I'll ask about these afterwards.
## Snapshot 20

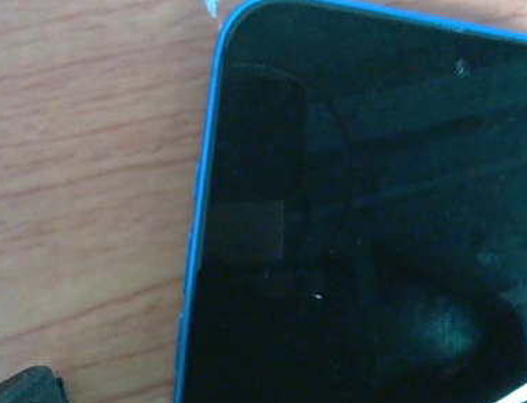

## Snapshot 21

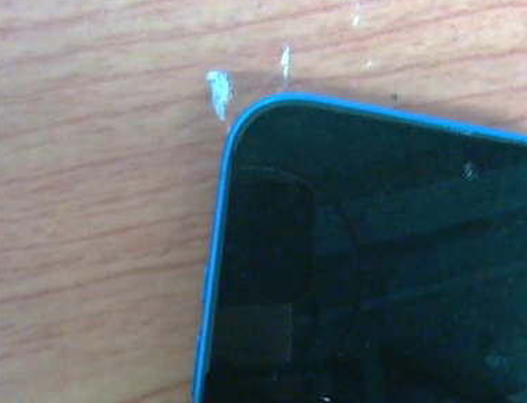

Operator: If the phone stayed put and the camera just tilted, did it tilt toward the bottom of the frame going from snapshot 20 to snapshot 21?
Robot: no
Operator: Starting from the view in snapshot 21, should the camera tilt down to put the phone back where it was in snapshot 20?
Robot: yes
